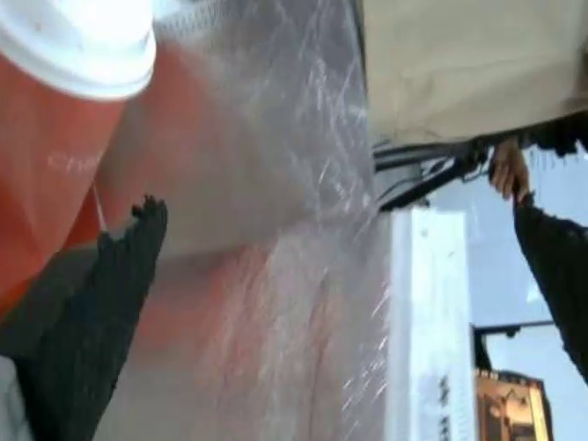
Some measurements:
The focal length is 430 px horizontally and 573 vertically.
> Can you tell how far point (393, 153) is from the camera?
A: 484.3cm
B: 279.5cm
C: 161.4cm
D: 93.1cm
D
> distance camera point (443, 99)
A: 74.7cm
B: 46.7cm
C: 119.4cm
A
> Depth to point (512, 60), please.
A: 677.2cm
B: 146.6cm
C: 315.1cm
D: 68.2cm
D
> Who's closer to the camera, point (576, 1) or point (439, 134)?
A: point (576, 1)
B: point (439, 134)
A
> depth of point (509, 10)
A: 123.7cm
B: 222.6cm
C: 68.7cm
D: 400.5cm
C
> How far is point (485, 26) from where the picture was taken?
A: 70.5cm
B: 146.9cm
A
